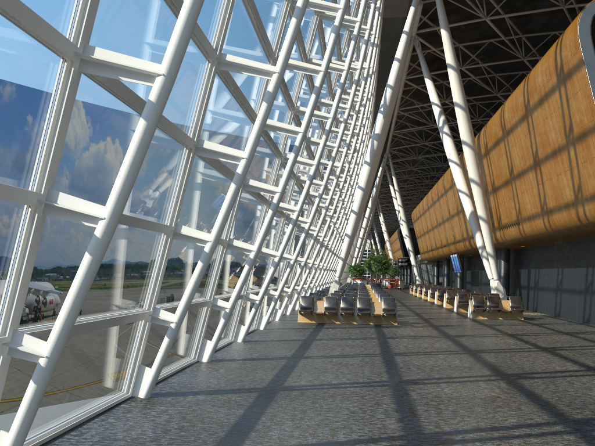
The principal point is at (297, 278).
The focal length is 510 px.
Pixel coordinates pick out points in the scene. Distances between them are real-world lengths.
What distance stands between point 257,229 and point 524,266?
18.0m

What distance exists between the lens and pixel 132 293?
6.06 m

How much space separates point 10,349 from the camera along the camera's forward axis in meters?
3.93

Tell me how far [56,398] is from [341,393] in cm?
360

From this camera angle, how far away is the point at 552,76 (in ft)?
46.5

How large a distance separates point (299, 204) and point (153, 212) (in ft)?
19.9

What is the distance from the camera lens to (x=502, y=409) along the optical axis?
6.29 meters

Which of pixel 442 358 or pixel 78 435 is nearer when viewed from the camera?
pixel 78 435

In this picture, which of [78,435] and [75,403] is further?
[75,403]

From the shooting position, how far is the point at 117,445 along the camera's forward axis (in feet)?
15.8

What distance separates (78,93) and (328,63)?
5868 millimetres

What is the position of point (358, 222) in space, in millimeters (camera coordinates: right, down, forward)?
(2873, -2648, 24012)

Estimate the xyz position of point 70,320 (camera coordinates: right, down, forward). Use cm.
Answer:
(-170, 31, 383)

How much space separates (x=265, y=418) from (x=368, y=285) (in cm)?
3846

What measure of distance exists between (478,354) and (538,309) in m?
14.3

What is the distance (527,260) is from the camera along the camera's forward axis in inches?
970

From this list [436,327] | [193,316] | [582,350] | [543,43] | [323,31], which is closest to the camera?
[193,316]

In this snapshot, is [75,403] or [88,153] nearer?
[88,153]

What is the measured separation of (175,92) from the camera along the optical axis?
5.72 m

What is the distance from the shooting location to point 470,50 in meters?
35.8

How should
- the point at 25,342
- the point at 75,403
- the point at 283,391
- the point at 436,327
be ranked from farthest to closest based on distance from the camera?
the point at 436,327 → the point at 283,391 → the point at 75,403 → the point at 25,342

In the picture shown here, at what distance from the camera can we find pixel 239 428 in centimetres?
536

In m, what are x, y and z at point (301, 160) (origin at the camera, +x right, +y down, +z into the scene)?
(0.09, -2.72, 11.78)
